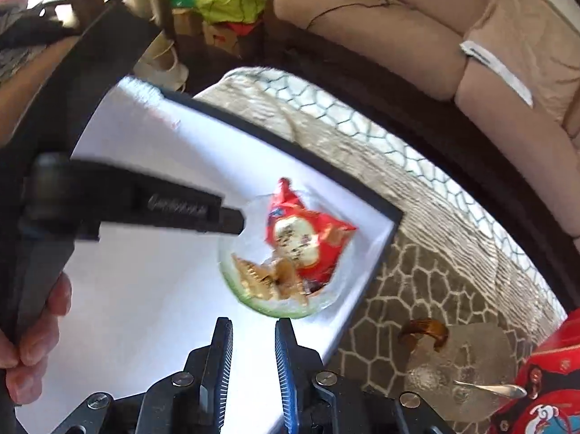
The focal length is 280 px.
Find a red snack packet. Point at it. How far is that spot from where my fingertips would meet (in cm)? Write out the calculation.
Where the fingertips would meet: at (253, 333), depth ≈ 12.9 cm
Red snack packet: at (313, 238), depth ≈ 17.9 cm
Ahead = object depth - fingertip depth = 17.9 - 12.9 = 5.0 cm
Right of the fingertips ≈ 4.0 cm
Down from the fingertips ≈ -4.9 cm
Total distance = sqrt(ahead^2 + right^2 + down^2) = sqrt(5.0^2 + 4.0^2 + (-4.9)^2) = 8.1 cm
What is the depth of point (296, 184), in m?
0.192
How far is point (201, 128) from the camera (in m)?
0.212
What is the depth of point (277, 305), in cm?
18.0
